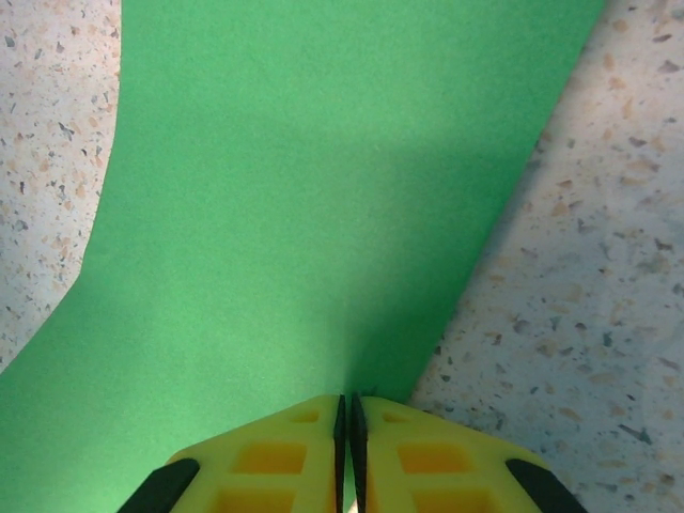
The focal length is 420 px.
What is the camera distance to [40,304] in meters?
0.129

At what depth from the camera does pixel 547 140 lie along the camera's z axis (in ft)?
0.246

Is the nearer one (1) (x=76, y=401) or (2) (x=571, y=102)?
(2) (x=571, y=102)

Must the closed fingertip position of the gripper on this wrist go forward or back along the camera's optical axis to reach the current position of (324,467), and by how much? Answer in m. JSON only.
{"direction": "back", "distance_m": 0.032}

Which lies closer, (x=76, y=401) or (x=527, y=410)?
(x=527, y=410)

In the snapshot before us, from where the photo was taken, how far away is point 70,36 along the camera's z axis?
0.114 m

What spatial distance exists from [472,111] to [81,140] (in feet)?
0.345

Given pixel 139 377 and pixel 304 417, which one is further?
pixel 139 377

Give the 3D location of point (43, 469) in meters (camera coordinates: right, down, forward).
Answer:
(-0.094, 0.066, 0.130)

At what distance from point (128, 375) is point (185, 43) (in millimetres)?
89

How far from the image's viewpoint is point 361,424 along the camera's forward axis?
76 mm

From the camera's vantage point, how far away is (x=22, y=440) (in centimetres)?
13.3

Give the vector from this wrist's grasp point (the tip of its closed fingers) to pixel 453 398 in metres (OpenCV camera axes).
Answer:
(0.021, -0.006, -0.007)

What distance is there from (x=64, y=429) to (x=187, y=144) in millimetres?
96

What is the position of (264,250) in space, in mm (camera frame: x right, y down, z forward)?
(-18, -2, 97)

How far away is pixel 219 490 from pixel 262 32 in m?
0.089

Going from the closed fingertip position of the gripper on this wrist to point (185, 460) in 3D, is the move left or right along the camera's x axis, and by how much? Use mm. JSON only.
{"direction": "left", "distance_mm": 25}

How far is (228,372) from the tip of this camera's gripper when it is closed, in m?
0.033

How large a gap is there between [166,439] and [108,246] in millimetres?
55

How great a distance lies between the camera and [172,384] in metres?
0.111

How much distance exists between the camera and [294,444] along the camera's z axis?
69 mm

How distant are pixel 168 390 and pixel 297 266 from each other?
53mm

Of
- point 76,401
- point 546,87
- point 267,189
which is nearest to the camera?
point 546,87

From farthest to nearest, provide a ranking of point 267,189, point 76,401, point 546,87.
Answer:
point 76,401 > point 267,189 > point 546,87

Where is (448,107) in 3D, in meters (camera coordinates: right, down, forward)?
(0.020, -0.029, 0.078)

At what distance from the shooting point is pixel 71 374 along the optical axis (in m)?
0.124

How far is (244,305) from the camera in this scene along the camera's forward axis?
0.101 m
